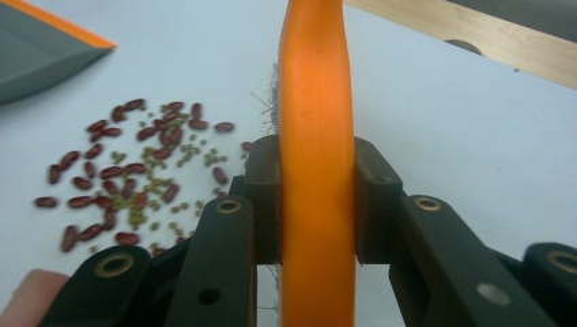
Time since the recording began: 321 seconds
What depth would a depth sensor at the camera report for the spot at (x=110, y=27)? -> approx. 301 millimeters
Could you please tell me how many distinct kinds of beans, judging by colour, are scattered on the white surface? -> Two kinds
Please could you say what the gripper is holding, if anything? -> The gripper is holding a brush by its orange handle.
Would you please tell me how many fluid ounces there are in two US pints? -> There are 32 US fluid ounces in two US pints.
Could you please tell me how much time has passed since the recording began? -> 321 seconds
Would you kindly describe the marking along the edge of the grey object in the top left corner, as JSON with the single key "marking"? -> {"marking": "orange stripe"}
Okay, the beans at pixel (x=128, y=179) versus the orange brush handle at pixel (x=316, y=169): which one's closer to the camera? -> the orange brush handle
